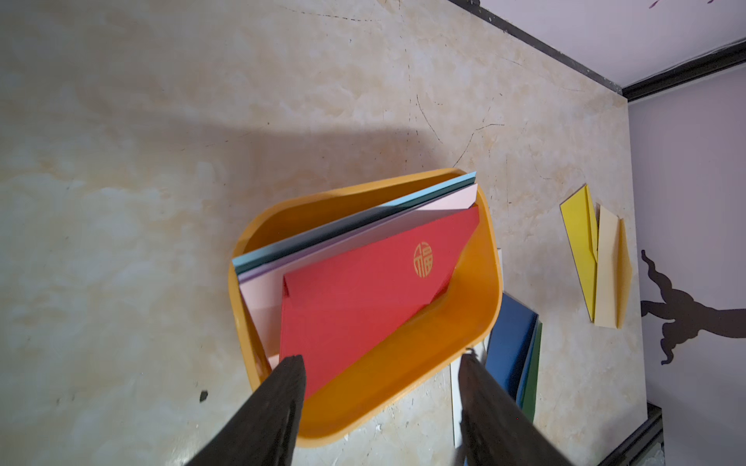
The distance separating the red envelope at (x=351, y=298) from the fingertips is 9.4 centimetres.
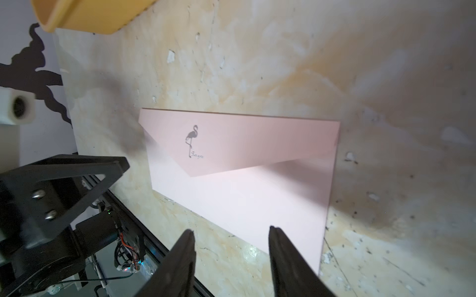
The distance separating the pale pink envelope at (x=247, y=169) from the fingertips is 5.7 centimetres.
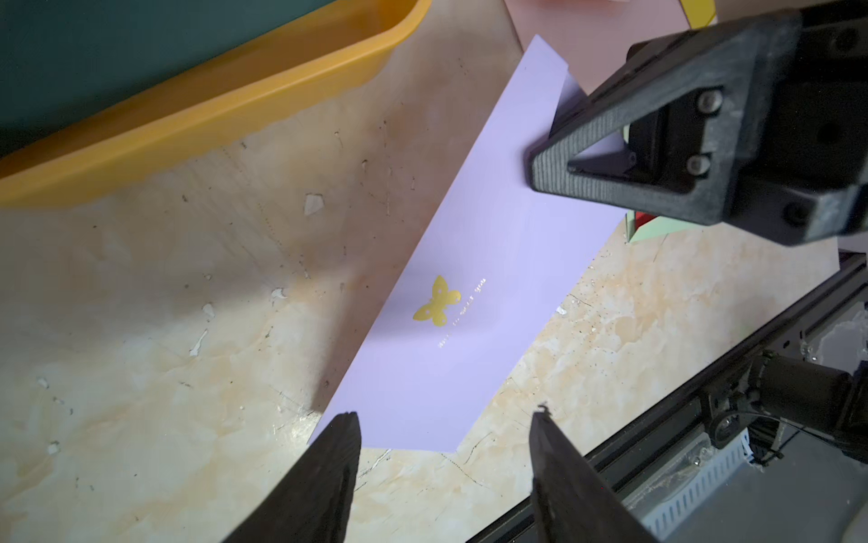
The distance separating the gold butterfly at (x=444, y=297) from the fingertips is 6.6 centimetres.
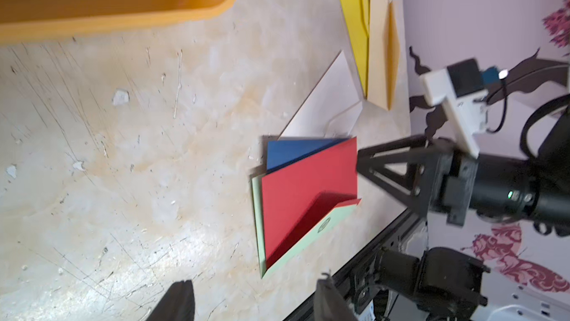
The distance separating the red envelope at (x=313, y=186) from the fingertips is 29.7 centimetres.
